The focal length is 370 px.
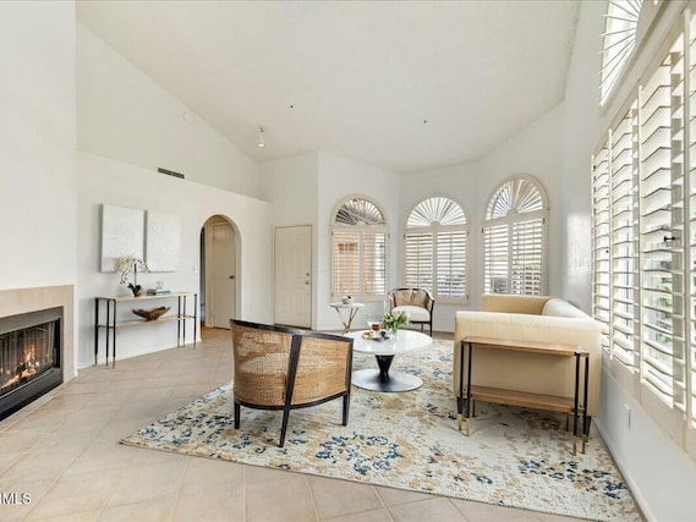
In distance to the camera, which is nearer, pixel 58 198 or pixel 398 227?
pixel 58 198

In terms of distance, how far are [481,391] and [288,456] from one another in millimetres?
1420

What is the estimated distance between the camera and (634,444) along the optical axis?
205cm

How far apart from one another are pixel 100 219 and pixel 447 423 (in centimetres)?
441

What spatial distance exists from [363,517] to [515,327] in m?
1.63

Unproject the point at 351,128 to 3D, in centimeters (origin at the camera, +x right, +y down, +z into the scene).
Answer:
(5, -212, 592)

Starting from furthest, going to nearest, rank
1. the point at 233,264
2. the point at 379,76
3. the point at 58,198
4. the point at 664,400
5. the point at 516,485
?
1. the point at 233,264
2. the point at 379,76
3. the point at 58,198
4. the point at 516,485
5. the point at 664,400

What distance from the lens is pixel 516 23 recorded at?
3.73 metres

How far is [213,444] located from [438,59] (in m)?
4.43

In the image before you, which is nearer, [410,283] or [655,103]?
[655,103]

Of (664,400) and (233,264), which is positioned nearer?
(664,400)

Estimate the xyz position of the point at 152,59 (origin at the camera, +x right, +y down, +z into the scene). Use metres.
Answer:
(-2.69, -2.77, 4.95)

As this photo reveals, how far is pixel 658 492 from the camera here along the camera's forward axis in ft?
5.63

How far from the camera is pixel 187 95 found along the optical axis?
569 centimetres

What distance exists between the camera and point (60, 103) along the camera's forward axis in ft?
11.5

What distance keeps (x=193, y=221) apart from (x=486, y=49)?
4493 mm

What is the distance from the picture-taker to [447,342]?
5854 mm

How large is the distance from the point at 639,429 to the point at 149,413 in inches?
130

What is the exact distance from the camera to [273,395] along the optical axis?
2.50m

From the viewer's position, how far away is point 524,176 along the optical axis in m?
5.53

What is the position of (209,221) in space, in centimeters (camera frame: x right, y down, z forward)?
(-269, -76, 706)

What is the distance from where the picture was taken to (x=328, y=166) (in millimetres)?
6764

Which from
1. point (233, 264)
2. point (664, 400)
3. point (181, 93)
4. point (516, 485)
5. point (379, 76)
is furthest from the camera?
point (233, 264)
